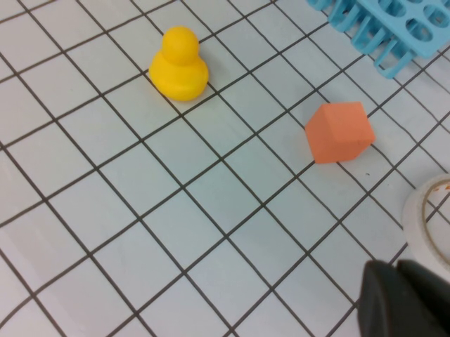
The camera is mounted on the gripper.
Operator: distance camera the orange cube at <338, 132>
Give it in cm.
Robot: About 33.1 cm
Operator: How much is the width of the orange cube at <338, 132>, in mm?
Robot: About 50 mm
